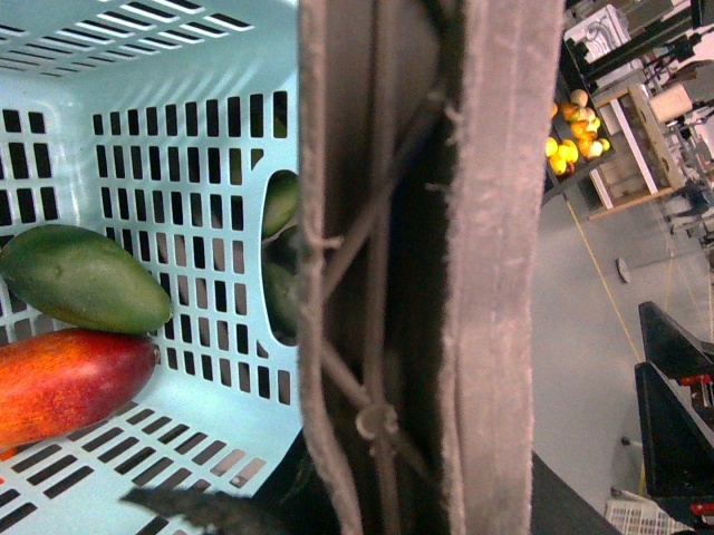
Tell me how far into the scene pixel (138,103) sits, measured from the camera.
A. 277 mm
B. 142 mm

A

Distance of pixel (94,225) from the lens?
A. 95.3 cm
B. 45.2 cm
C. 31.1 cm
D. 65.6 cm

C

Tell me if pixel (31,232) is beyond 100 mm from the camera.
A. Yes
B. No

A

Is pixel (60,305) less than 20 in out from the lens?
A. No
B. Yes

B

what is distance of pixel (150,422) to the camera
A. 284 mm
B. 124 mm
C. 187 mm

A

